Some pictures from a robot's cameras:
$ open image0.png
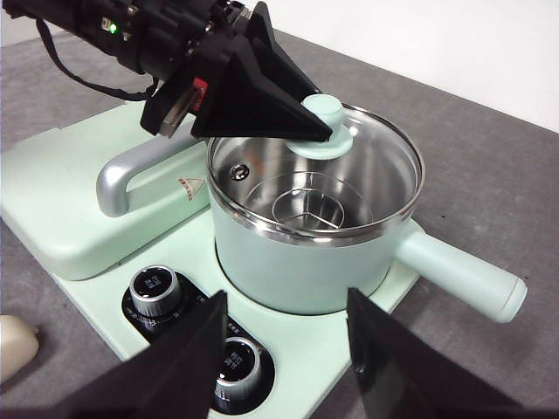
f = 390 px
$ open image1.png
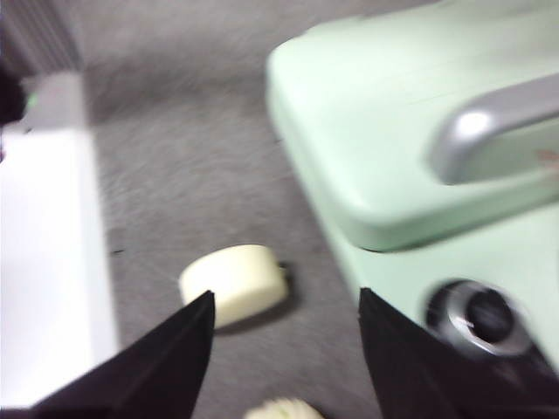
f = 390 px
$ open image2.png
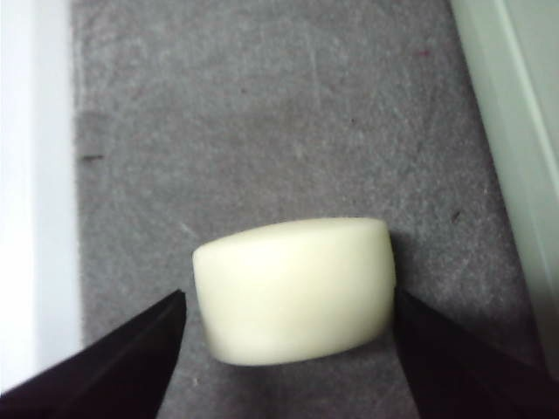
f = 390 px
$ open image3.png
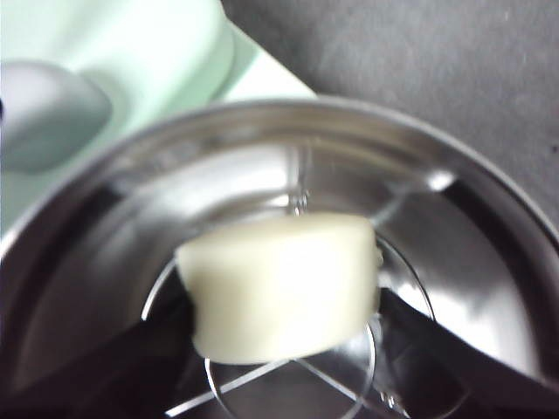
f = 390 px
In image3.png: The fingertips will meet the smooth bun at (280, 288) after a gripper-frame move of zero centimetres left, two centimetres up and two centimetres back.
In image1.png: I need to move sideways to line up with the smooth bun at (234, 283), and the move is three centimetres left.
